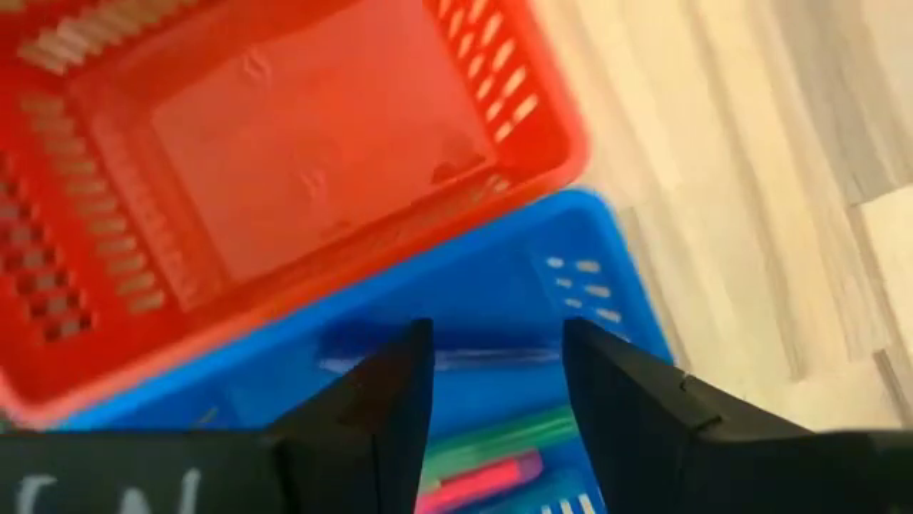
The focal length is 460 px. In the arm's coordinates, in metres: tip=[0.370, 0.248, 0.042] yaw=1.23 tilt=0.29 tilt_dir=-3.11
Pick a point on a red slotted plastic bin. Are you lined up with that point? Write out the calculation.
Red slotted plastic bin: at (300, 143)
Where the gripper would land: (506, 304)
Offset right in the picture ~ -0.070 m
Offset up in the picture ~ 0.055 m
Picture right, in the arm's axes = (cos(yaw), sin(yaw)) = (cos(1.23), sin(1.23)) = (0.334, 0.942)
Picture up, in the arm's axes = (-sin(yaw), cos(yaw)) = (-0.942, 0.334)
Move = offset right * picture right + offset up * picture up = -0.070 * (0.334, 0.942) + 0.055 * (-0.942, 0.334) = (-0.075, -0.048) m
Goal = tip + move = (0.370, 0.248) + (-0.075, -0.048) = (0.295, 0.200) m
Distance to move = sqrt((-0.075)**2 + (-0.048)**2) = 0.089 m
Lined up (within 0.02 m)? 0.089 >= 0.02, so no
